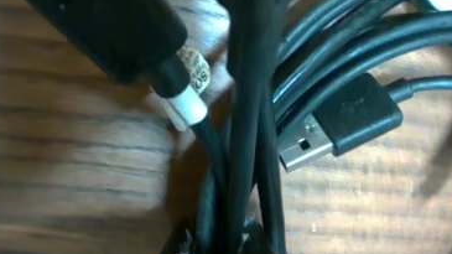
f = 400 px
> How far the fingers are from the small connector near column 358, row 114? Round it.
roughly 0.04 m
